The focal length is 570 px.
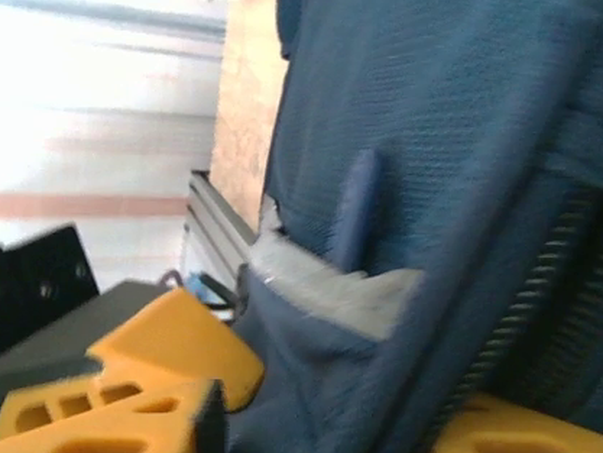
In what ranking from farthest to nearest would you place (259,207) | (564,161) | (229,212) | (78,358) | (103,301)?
(229,212) > (259,207) > (103,301) > (78,358) > (564,161)

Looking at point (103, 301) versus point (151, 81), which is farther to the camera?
point (151, 81)

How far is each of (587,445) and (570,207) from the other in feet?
0.096

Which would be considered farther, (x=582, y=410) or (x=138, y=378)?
(x=138, y=378)

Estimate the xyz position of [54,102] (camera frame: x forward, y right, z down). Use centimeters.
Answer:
(62.1, -27.2, -13.7)

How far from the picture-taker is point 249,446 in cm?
9.6

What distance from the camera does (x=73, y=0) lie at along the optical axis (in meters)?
0.585

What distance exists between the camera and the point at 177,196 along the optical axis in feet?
2.402

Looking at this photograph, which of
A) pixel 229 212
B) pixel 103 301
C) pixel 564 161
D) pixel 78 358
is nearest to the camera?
pixel 564 161

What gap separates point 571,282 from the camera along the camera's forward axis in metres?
0.073

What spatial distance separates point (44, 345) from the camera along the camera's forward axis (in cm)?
14.6

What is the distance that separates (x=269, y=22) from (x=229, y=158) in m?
0.157

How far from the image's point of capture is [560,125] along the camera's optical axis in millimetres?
62

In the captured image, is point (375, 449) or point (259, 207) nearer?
point (375, 449)

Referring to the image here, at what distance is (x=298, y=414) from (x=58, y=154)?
0.633 meters

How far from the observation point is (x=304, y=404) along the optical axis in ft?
0.294

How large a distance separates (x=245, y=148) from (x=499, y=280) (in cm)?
50.3

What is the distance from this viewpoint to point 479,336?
6.8cm

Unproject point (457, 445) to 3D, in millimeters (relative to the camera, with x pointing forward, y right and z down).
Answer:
(70, 19, 26)

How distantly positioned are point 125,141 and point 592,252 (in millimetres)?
660

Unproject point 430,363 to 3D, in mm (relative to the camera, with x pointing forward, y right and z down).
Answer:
(69, 15, 16)

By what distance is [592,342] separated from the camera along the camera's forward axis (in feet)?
0.246
